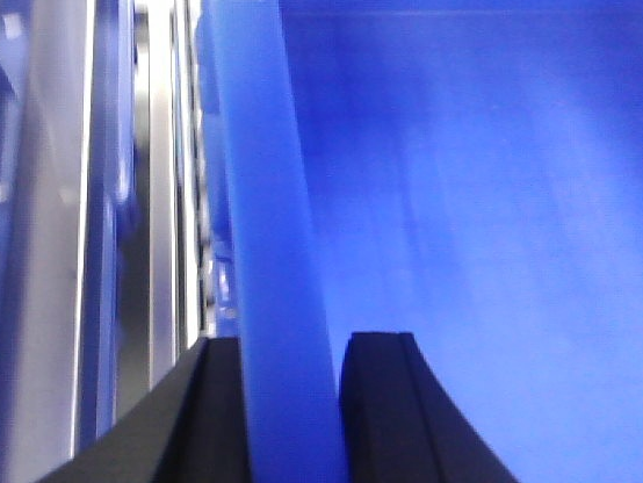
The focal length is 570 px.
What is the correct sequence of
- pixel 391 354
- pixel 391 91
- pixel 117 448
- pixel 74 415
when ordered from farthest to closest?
pixel 391 91 > pixel 74 415 > pixel 391 354 > pixel 117 448

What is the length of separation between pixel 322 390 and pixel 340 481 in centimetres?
1.2

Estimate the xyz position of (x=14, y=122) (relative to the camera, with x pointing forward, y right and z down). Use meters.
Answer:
(0.277, -0.153, -0.059)

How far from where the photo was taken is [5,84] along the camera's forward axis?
0.958 feet

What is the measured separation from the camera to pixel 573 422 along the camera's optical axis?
0.891 feet

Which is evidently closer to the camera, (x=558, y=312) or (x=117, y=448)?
(x=117, y=448)

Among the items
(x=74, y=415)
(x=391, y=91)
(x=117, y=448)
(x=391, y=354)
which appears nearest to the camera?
(x=117, y=448)

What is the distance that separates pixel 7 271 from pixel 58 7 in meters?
0.171

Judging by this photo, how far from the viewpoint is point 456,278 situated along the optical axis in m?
0.285

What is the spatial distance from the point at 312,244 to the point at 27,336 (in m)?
0.199

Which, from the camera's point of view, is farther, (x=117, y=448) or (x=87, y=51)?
(x=87, y=51)

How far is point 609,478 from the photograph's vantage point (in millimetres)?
266

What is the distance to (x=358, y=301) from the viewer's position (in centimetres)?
27.3

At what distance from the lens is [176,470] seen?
0.076m

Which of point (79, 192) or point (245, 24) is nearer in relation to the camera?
point (245, 24)

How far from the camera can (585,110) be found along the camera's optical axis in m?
0.329

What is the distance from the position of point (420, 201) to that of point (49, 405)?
7.84 inches

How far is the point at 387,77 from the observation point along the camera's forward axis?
12.40 inches

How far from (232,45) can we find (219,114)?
0.052 ft

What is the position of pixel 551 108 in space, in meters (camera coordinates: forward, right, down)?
(0.324, 0.129, -0.075)

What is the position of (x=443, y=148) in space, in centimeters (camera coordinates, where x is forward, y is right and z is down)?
(30.7, 6.6, -5.0)

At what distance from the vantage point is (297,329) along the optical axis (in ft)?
0.288

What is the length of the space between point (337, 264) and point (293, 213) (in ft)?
0.605
